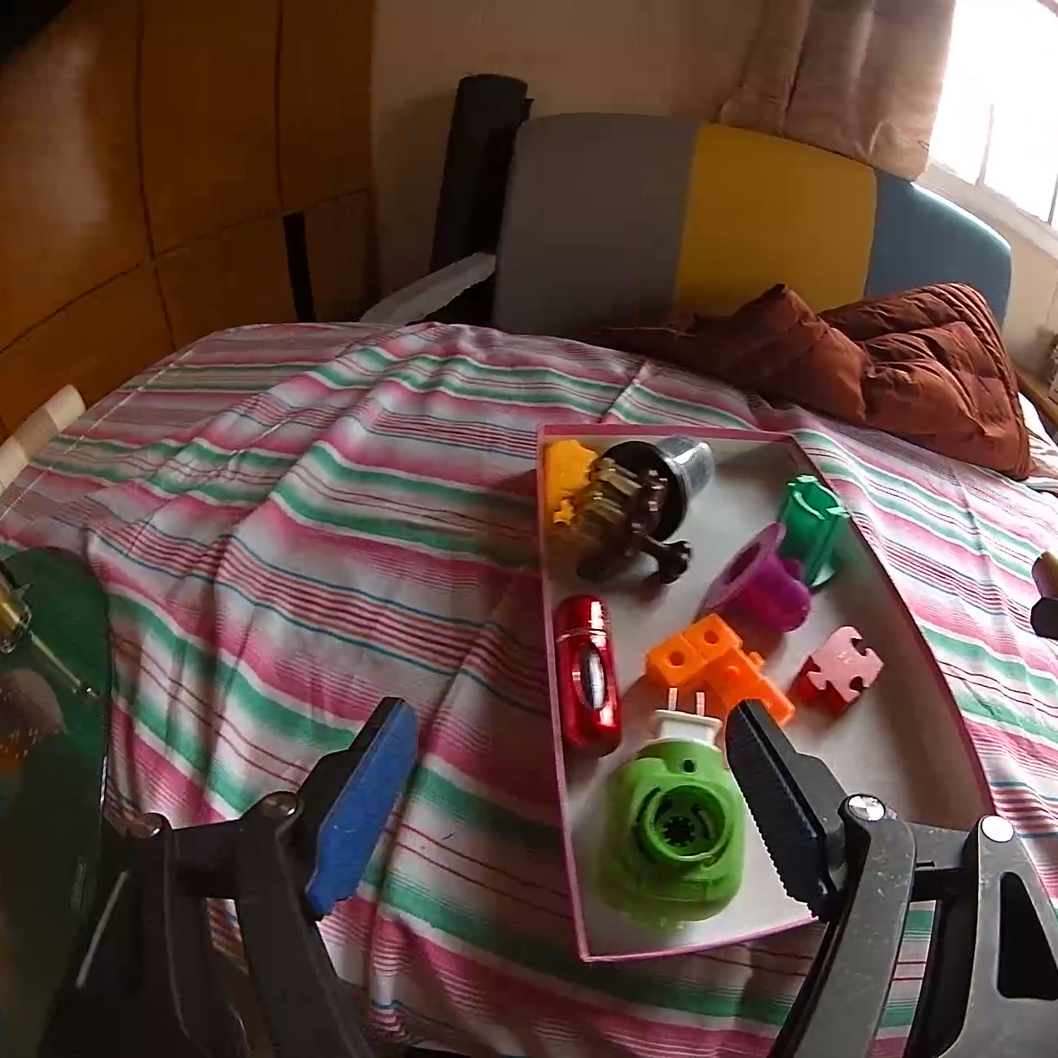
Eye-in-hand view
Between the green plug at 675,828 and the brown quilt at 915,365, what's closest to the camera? the green plug
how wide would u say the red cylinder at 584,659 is 0.9 in
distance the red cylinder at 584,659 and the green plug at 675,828 Roughly 3.1 in in a straight line.
